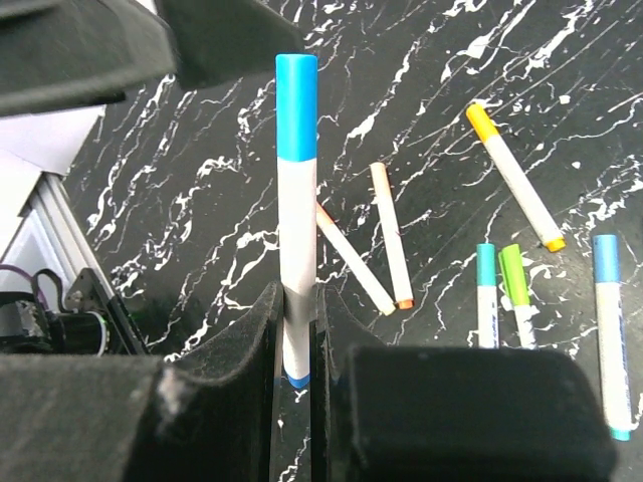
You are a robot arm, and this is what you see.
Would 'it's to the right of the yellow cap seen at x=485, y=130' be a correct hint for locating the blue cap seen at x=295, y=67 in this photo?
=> No
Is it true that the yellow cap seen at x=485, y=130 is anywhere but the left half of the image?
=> Yes
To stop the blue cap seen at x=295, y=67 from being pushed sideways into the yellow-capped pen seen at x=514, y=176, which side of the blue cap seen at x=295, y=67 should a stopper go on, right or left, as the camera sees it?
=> Right
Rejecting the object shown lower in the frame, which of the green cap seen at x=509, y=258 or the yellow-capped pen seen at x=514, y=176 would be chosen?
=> The yellow-capped pen
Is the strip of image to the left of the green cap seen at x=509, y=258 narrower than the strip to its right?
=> No
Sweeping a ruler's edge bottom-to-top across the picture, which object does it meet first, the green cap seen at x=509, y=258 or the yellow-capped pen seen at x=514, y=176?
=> The green cap
